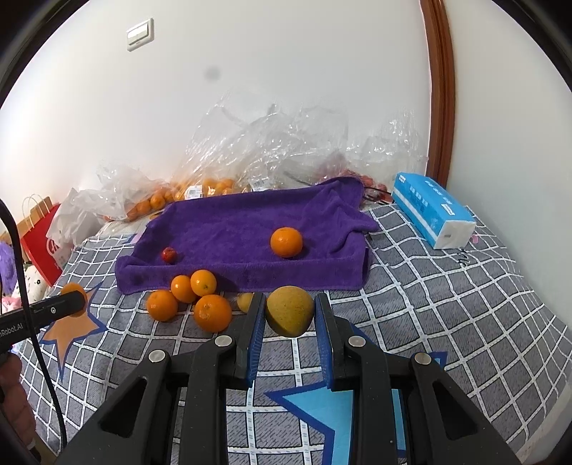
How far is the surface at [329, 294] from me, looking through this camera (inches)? About 9.6 in from the camera.
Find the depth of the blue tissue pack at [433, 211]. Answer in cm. It's 27.3 cm away.
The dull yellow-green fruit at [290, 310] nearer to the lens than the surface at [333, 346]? No.
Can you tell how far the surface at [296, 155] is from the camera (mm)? Maybe 393 mm.
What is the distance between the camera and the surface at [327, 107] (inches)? Approximately 18.0 in.
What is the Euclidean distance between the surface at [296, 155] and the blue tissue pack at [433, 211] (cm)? Around 26.2 cm, point to point.
